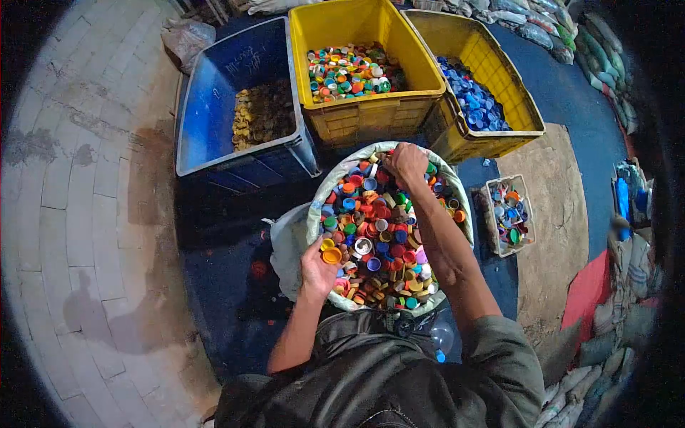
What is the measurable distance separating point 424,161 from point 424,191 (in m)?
0.095

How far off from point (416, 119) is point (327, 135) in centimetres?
31.8

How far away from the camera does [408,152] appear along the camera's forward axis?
45.4 cm

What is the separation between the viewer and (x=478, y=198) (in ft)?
3.960

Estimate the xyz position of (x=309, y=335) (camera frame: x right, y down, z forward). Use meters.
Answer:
(-0.052, 0.245, 0.395)

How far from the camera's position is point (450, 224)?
0.349m

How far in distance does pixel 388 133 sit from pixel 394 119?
0.439 feet

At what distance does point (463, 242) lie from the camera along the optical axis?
32.2 centimetres

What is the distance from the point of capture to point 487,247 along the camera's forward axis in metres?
1.198

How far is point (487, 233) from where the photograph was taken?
1.194 meters

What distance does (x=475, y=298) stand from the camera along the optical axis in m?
0.249

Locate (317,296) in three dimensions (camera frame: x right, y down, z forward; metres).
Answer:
(-0.036, 0.160, 0.407)

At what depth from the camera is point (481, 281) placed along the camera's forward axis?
0.881ft

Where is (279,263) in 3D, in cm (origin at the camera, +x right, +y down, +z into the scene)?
(-22.8, 19.7, 86.7)

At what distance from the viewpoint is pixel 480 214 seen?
3.922 feet
